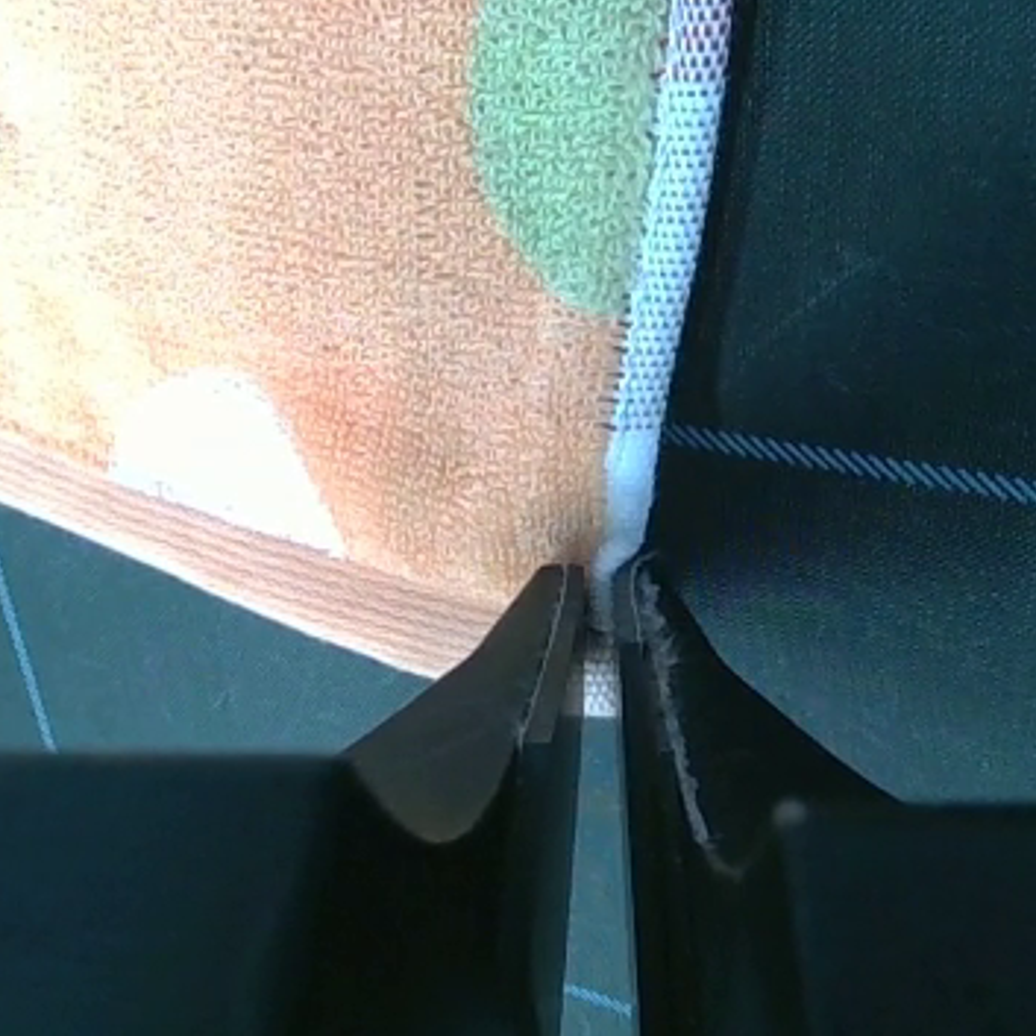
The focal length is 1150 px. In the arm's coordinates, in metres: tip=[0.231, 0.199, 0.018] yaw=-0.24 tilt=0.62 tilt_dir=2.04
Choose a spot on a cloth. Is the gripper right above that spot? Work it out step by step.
Cloth: at (165, 154)
Going straight down, the gripper lands at: (601, 592)
Offset right in the image ≈ -0.064 m
Offset up in the image ≈ 0.052 m
Image right, in the arm's axes = (cos(yaw), sin(yaw)) = (cos(-0.24), sin(-0.24)) = (0.971, -0.238)
Image up, in the arm's axes = (-sin(yaw), cos(yaw)) = (0.238, 0.971)
Move = offset right × image right + offset up × image up = -0.064 × (0.971, -0.238) + 0.052 × (0.238, 0.971) = (-0.050, 0.066) m
Goal = tip + move = (0.231, 0.199) + (-0.050, 0.066) = (0.181, 0.265) m
Distance to move = √((-0.050)² + 0.066²) = 0.083 m
Lined up (within 0.02 m)? 0.083 ≥ 0.02, so no
